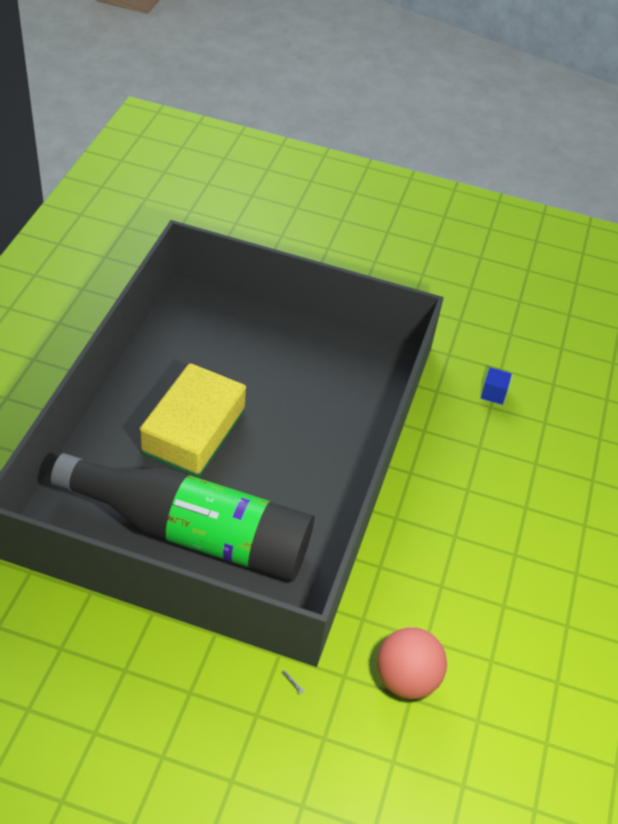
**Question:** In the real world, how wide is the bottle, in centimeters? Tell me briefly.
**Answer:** 5.8 centimeters, roughly.

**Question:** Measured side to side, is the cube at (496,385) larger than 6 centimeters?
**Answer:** nope

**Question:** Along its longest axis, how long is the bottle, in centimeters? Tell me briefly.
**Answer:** Looks like 23.4 centimeters.

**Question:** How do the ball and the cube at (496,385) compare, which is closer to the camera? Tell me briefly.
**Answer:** The ball, it seems.

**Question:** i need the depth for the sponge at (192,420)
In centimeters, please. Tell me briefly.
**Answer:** 99.0 centimeters.

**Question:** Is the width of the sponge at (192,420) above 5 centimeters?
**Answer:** yep

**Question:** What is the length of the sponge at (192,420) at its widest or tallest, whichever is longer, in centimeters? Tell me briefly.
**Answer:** That's around 10.2 centimeters.

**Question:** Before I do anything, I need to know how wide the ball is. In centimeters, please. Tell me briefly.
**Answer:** That'd be about 5.6 centimeters.

